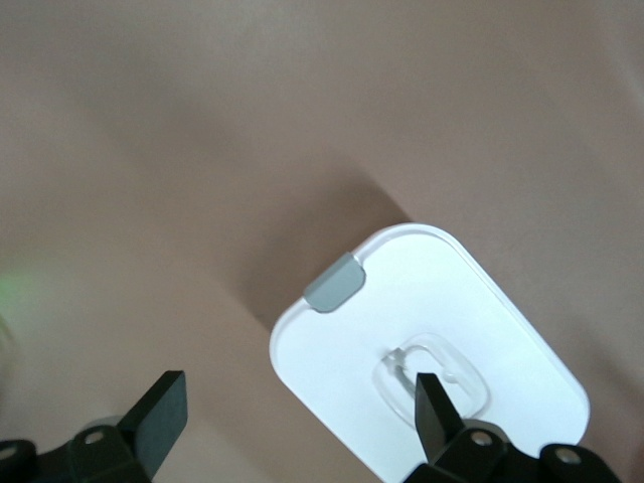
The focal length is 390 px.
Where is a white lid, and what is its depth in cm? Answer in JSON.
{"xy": [408, 306], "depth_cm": 39.5}
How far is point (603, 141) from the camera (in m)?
0.501
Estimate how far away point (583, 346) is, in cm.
56.6
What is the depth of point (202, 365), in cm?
59.0
